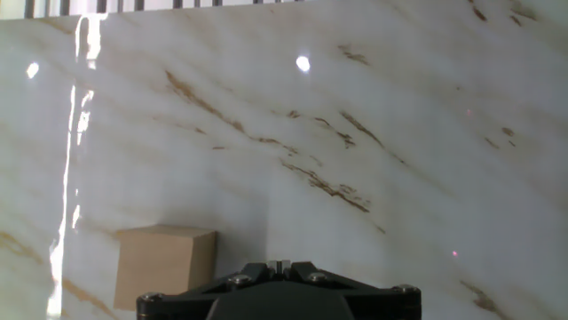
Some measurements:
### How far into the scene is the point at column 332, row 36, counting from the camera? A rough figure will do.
36 centimeters from the camera.

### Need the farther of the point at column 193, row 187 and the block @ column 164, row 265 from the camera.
The point at column 193, row 187 is the farther one.

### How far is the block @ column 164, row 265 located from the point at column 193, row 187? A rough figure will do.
Estimated: 8 centimeters.

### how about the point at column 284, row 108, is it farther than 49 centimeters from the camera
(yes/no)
no

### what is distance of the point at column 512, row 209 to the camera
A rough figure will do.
It's 32 centimeters away.

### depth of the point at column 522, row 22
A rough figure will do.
34 centimeters or so.

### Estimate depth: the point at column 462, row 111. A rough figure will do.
I'd say 34 centimeters.

